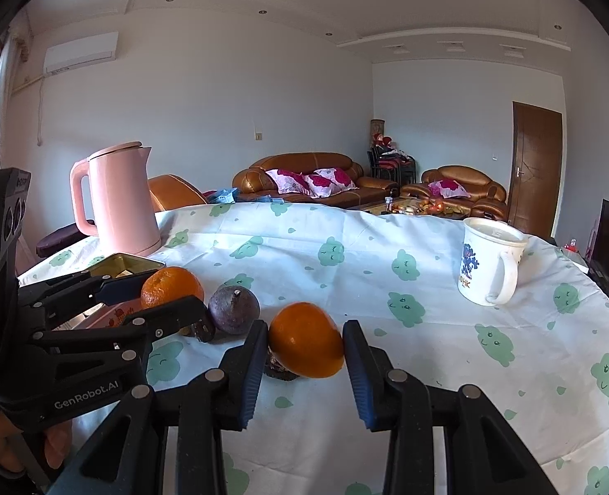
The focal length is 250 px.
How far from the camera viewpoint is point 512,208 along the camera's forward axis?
2917 millimetres

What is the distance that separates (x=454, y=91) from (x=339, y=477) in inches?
183.81

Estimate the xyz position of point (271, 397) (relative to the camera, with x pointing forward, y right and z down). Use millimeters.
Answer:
(170, -26, 116)

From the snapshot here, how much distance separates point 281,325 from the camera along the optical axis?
0.114m

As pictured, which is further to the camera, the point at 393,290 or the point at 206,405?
the point at 393,290

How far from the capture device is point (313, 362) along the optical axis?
106 mm

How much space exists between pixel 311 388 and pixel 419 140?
4544mm

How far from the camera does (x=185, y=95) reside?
2.098 metres

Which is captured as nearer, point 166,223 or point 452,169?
point 166,223

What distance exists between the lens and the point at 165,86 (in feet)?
6.252

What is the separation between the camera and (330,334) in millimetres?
111

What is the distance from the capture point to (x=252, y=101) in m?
2.657

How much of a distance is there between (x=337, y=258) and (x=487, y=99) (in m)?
4.329

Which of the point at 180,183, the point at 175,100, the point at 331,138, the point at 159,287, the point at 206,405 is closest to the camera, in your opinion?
the point at 206,405

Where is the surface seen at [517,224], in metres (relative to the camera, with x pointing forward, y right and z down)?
(2.910, 3.320, -0.422)

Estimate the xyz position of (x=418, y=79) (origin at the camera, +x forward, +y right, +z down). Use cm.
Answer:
(337.4, 197.7, -296.3)

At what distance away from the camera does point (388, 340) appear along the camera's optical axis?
225mm

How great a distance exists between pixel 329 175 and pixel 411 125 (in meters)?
2.141

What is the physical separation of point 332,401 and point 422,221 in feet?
1.127

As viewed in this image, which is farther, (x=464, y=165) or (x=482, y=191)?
(x=464, y=165)

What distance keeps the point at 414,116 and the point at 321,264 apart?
445.1cm

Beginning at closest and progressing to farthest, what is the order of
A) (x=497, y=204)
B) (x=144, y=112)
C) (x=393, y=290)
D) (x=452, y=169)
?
(x=393, y=290) → (x=144, y=112) → (x=497, y=204) → (x=452, y=169)

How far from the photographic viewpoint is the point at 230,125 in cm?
257.0
